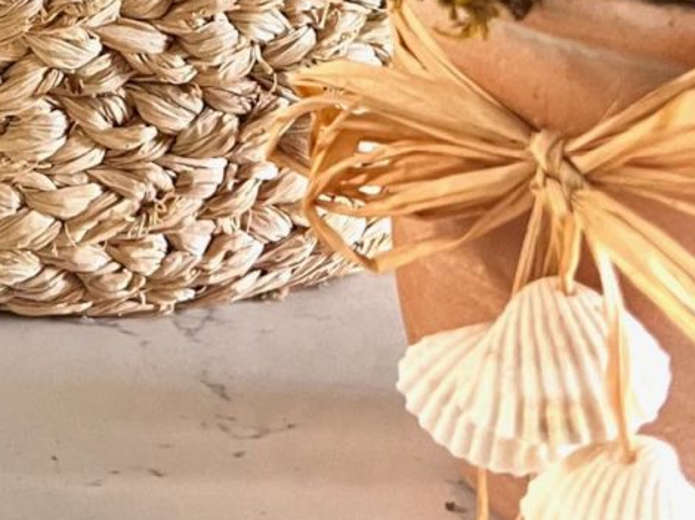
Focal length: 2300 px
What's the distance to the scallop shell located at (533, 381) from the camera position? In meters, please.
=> Roughly 0.401 meters.
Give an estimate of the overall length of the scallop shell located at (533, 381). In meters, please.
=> Roughly 0.046 meters.
